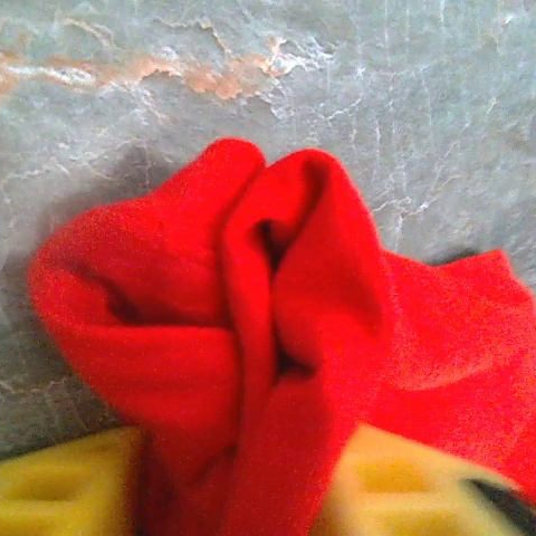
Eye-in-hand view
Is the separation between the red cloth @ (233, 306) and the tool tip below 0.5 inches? No
